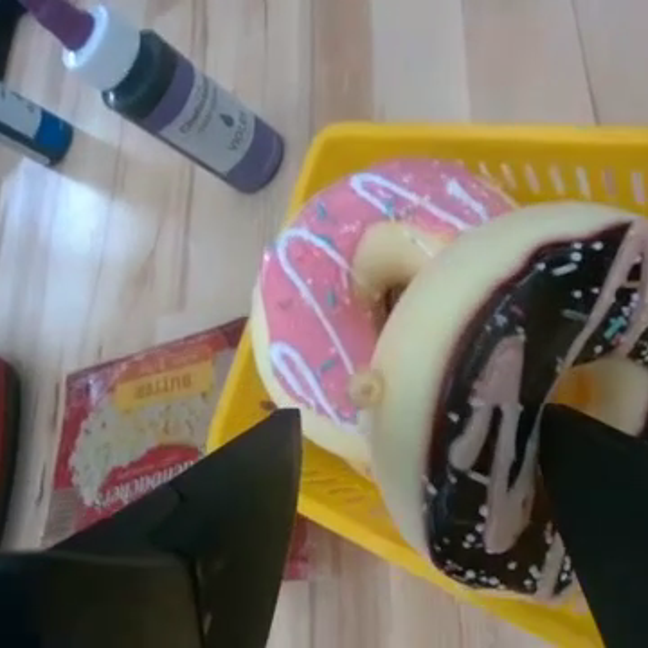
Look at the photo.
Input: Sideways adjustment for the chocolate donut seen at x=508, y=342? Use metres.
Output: 0.012 metres right
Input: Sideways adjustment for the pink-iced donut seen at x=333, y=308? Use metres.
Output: 0.021 metres left
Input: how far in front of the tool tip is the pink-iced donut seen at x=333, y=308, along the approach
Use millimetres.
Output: 46 millimetres
